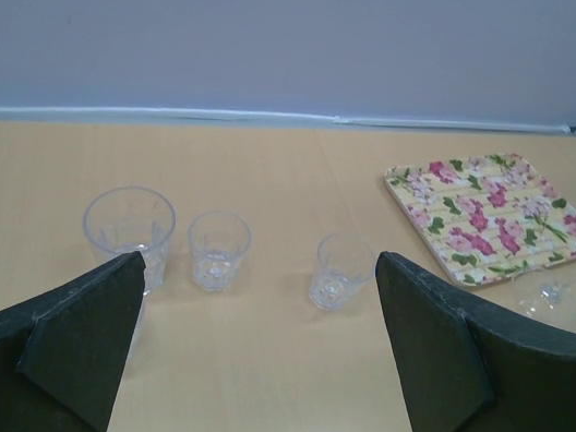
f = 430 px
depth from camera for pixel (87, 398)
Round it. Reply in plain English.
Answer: Pixel (87, 398) sits 11 cm from the camera.
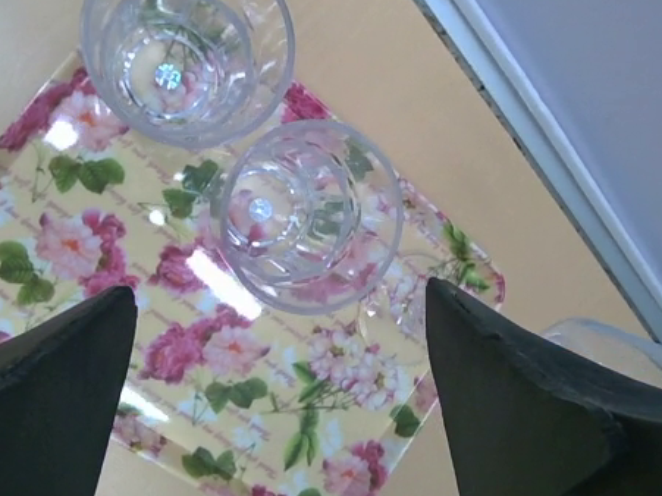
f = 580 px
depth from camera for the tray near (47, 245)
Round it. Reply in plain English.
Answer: The tray near (47, 245) sits 29 cm from the camera.
